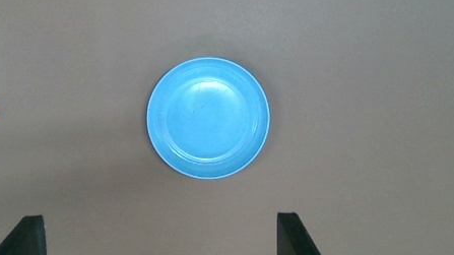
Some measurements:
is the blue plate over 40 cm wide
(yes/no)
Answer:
No.
